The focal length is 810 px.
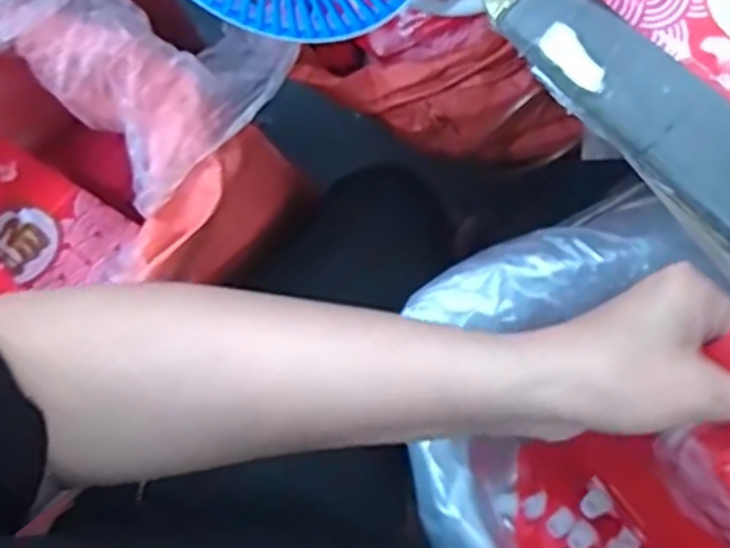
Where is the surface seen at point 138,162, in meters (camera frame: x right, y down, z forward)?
(-0.124, -0.066, 0.497)

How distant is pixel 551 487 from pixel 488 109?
0.36 m

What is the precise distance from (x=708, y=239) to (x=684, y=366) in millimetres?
119

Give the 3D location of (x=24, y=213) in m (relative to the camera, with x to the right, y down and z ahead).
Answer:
(-0.246, -0.049, 0.675)

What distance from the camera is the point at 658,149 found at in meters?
0.38

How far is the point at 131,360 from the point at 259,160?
32.0 centimetres

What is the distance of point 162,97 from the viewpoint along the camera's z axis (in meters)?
0.50

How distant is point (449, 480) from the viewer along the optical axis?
514 mm

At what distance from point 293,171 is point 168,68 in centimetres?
16.2

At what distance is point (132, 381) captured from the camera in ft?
1.04

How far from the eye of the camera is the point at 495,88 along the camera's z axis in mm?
684

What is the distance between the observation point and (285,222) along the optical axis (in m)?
0.68

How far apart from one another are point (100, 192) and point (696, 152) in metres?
0.48

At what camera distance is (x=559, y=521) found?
725 millimetres

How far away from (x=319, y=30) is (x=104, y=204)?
277mm

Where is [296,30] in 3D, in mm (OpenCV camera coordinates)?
(-35, -138, 467)

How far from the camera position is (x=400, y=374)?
1.025 ft

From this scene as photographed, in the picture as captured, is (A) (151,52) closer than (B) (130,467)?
No

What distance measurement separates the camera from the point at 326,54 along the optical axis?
0.70m
